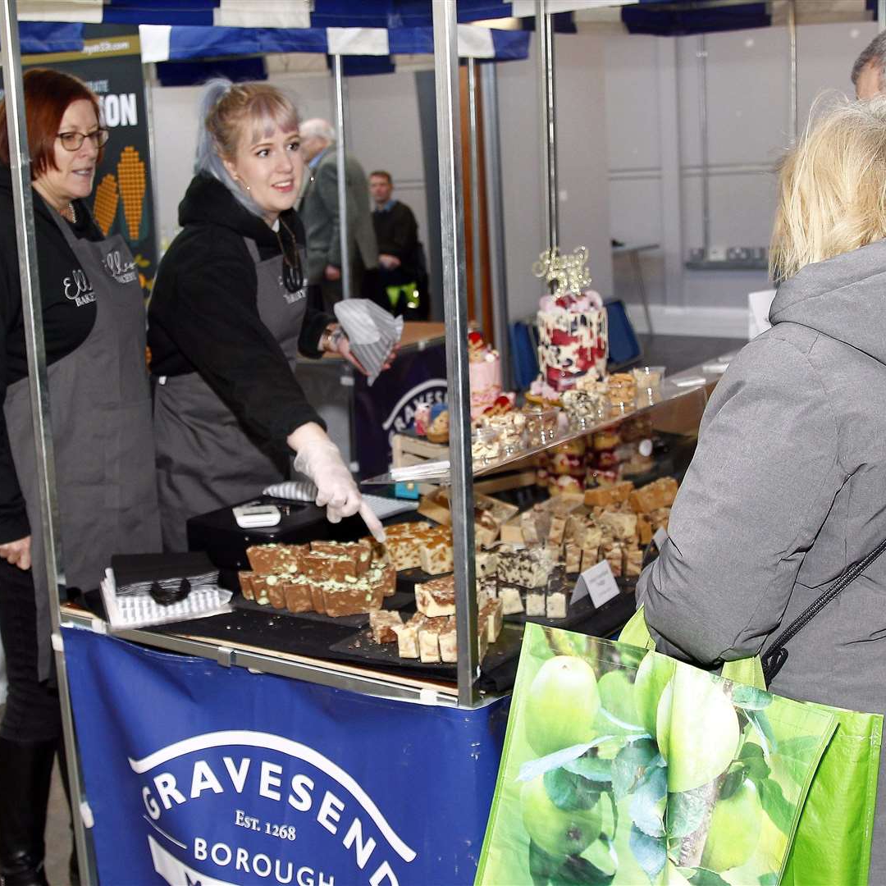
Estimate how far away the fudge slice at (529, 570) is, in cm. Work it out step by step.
Edge pixels: (495, 563), (556, 563)
True size ≈ 11.2 cm
Apparent size = 556 - 495 = 61 px
Focal length ≈ 1270 px
Depth = focal length × true size / apparent size = 1270 × 11.2 / 61 = 233.2 cm
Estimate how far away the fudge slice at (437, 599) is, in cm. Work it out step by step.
Edge pixels: (434, 578), (434, 617)
True size ≈ 6.7 cm
Apparent size = 617 - 578 = 39 px
Depth = focal length × true size / apparent size = 1270 × 6.7 / 39 = 218.2 cm
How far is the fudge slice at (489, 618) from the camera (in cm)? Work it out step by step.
Edge pixels: (492, 599), (490, 643)
True size ≈ 7.4 cm
Apparent size = √((492 - 490)² + (643 - 599)²) = 44 px
Depth = focal length × true size / apparent size = 1270 × 7.4 / 44 = 213.6 cm
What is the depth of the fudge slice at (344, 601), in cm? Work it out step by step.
Edge pixels: (313, 597), (384, 595)
True size ≈ 13.2 cm
Apparent size = √((384 - 313)² + (597 - 595)²) = 71 px
Depth = focal length × true size / apparent size = 1270 × 13.2 / 71 = 236.1 cm
